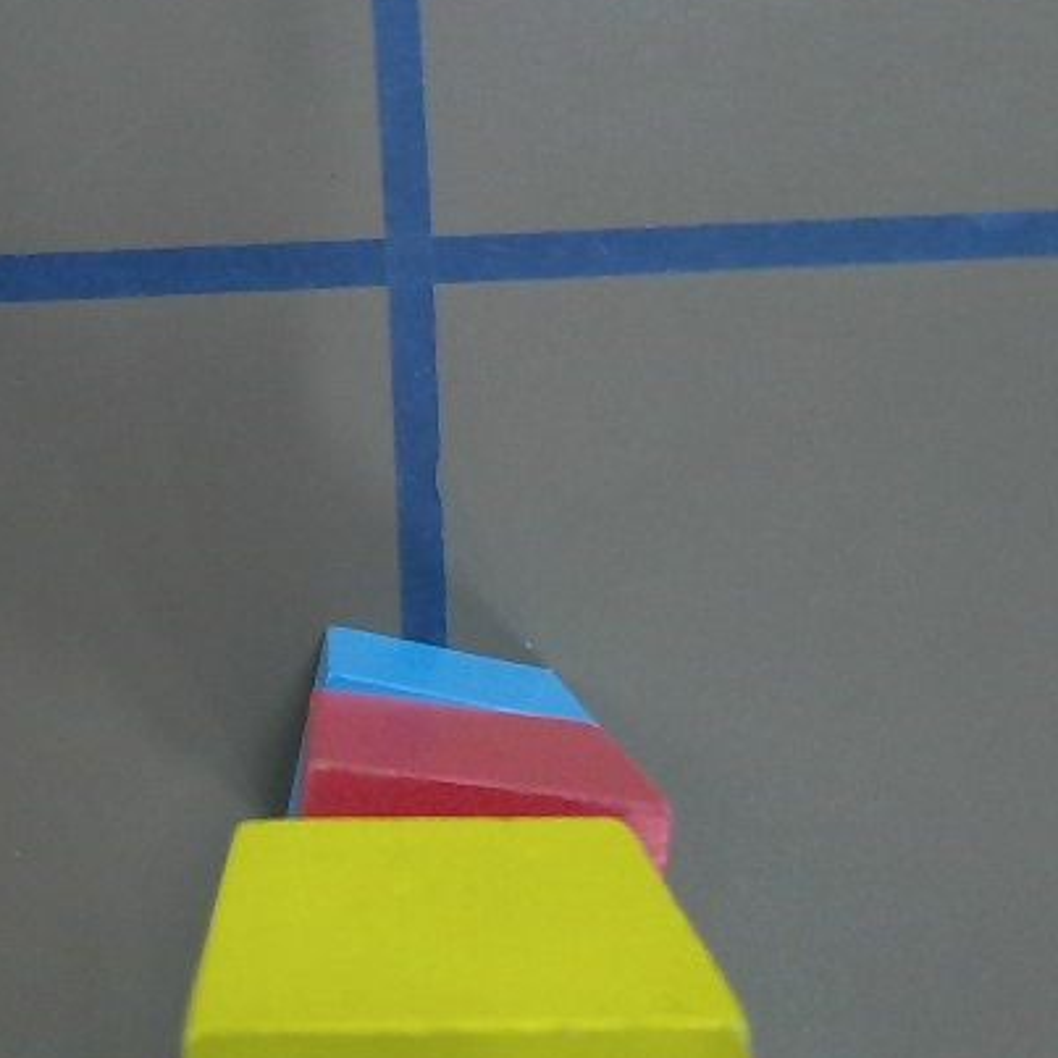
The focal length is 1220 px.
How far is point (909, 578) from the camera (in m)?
0.267
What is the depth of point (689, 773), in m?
0.268
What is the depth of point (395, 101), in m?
0.259
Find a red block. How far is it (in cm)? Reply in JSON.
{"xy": [384, 754], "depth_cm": 17.7}
